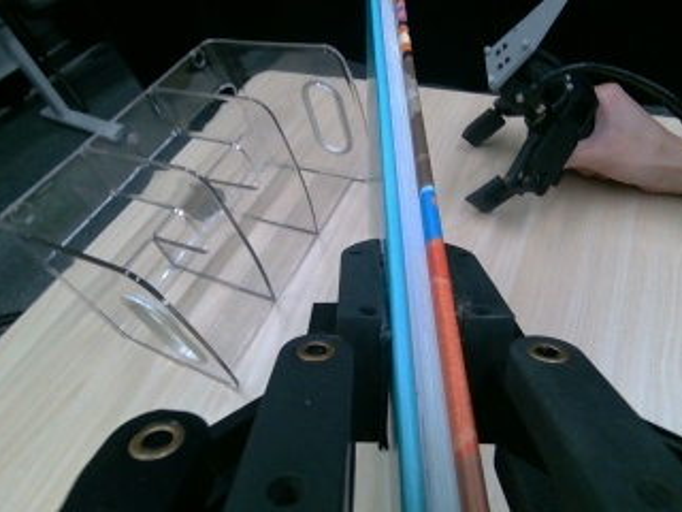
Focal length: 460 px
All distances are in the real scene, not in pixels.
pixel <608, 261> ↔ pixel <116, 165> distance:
0.40 meters
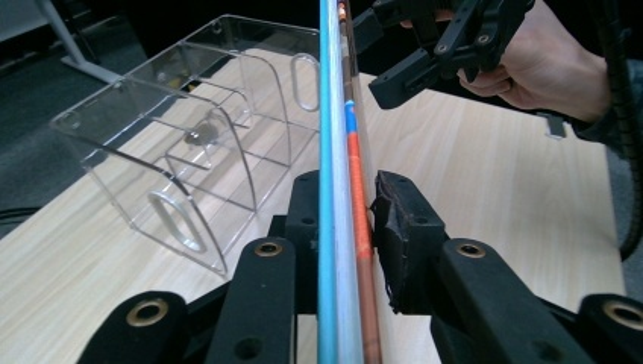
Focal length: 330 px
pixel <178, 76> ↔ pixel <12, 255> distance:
0.25 meters
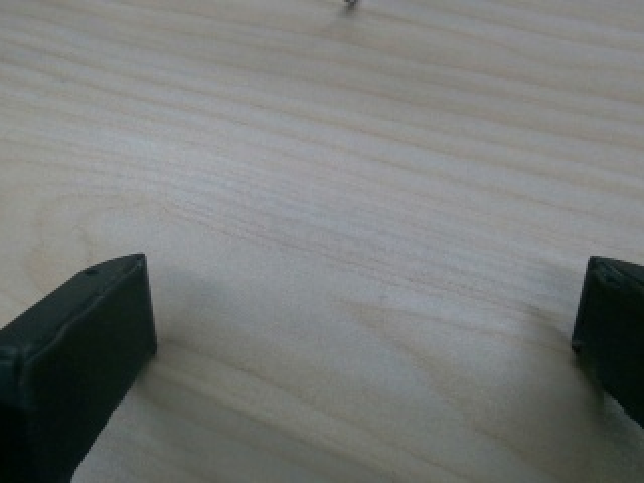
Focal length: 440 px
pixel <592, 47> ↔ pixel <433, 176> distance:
0.08 meters
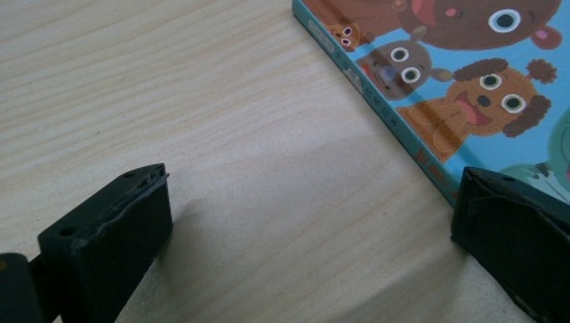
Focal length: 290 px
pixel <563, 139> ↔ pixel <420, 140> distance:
0.04 meters
